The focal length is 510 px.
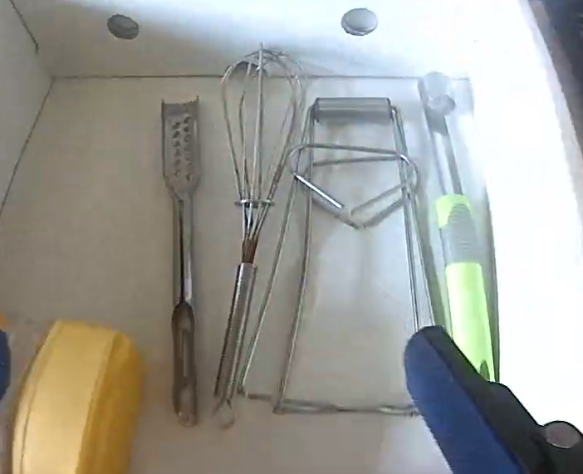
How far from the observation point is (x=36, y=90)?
316mm

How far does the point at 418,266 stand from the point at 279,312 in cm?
7.7

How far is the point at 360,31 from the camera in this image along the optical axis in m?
0.283

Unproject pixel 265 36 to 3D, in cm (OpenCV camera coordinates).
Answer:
(-1.4, -12.1, 29.2)

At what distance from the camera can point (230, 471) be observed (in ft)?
0.741

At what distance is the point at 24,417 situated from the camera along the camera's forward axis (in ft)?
0.586

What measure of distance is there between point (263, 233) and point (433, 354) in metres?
0.179

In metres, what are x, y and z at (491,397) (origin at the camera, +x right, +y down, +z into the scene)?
(0.040, 0.032, 0.091)

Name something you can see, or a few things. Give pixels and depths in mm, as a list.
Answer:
- white box (546, 182): 188 mm

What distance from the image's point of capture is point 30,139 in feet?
1.030

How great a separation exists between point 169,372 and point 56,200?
0.131m

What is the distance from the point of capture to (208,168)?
298 millimetres

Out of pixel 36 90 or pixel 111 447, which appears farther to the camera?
pixel 36 90

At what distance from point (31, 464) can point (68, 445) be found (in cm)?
1.9

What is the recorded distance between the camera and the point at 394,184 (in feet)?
0.942

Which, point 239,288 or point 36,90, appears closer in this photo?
point 239,288

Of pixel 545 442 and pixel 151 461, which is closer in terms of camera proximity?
pixel 545 442

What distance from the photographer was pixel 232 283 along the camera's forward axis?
10.53 inches
